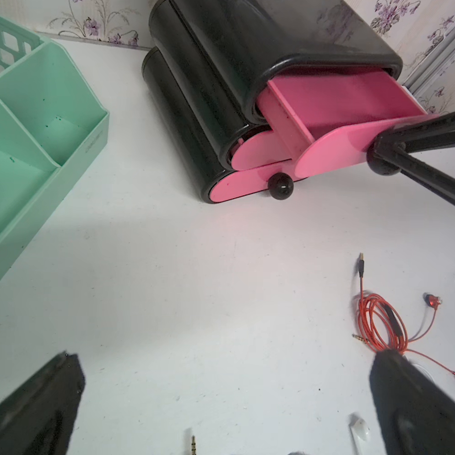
**From the jaws, how far left or right is the white jack plug at (x=192, y=445)? Round it.**
Left 3 centimetres

**how far forward along the approach axis is the white jack plug at (x=192, y=445) relative to the finger tips
Round it.**
6 centimetres

**wrist camera: gripper needs up or down to point at the white jack plug at (x=192, y=445)?**
Down

